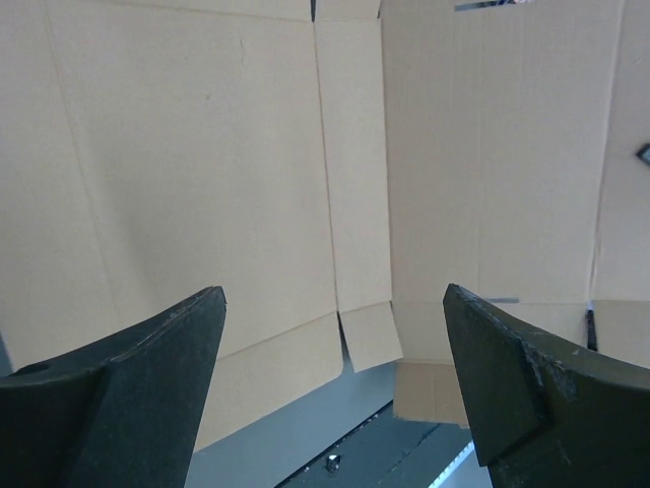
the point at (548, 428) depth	7.6 centimetres
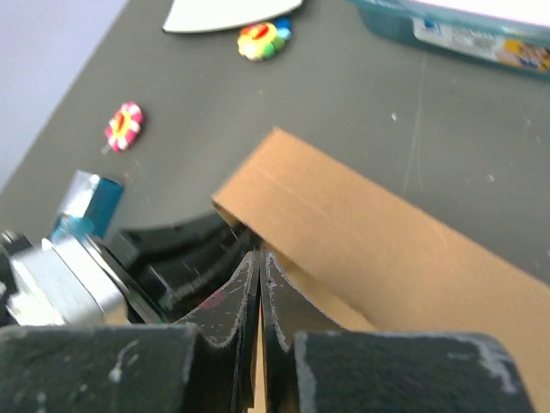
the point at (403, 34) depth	38.1 centimetres
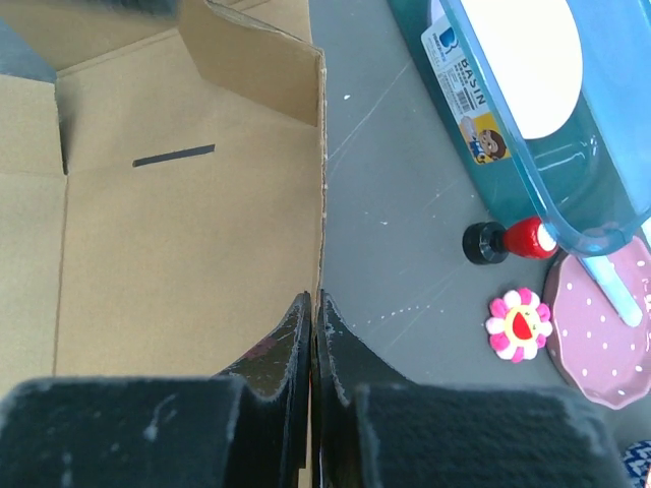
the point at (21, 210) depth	23.6 centimetres
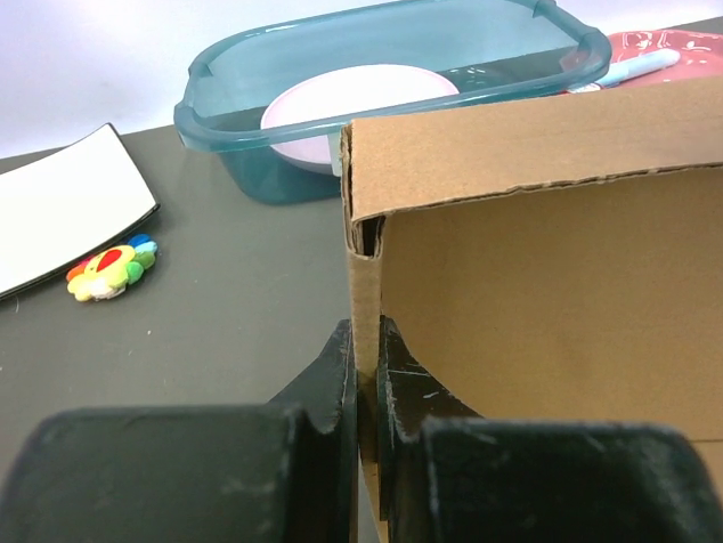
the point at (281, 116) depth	45.7 centimetres
